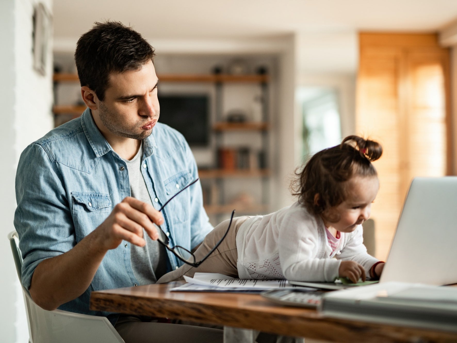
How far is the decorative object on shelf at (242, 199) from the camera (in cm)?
634.0
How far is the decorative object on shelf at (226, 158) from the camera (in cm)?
627.3
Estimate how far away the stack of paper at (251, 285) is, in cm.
84.2
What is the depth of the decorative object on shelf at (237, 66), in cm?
628.5
